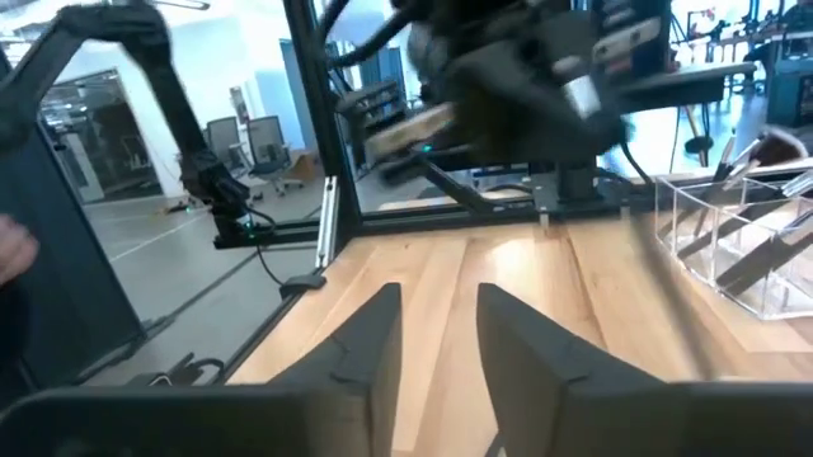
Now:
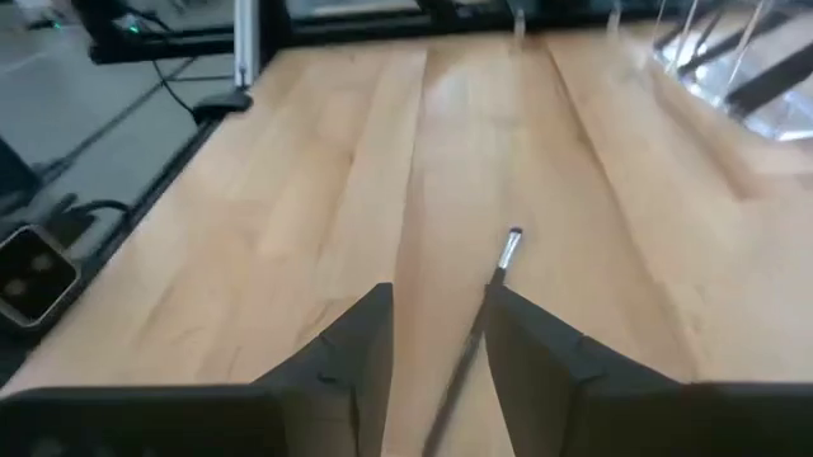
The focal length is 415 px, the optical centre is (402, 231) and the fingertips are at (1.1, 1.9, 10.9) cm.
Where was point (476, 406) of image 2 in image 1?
out of view
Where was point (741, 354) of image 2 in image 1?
out of view
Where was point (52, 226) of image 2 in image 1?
[175, 377]
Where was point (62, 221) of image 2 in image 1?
[182, 373]
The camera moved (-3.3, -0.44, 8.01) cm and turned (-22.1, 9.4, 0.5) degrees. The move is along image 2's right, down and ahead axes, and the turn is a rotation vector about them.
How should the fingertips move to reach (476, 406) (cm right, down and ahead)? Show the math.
Same point in image 1: out of view, so can't triangulate
Estimated depth ≈ 17.8 cm
Right of the camera = (x - centre x) × depth / focal length = (476 - 402) × 17.8 / 415 = 3.2 cm
Down from the camera = (y - centre y) × depth / focal length = (406 - 231) × 17.8 / 415 = 7.5 cm
Offset = (right, down, depth) - fingertips = (3.2, 7.5, 17.8) - (1.1, 1.9, 10.9) = (2.1, 5.6, 6.9) cm
Would closing now pinch that exact spot? no
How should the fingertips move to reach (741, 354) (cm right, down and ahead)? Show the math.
Same point in image 1: out of view, so can't triangulate
Estimated depth ≈ 18.3 cm
Right of the camera ≈ 15.1 cm
Down from the camera ≈ 5.5 cm
Offset = (right, down, depth) - fingertips = (15.1, 5.5, 18.3) - (1.1, 1.9, 10.9) = (14.0, 3.6, 7.4) cm
Would closing now pinch that exact spot? no
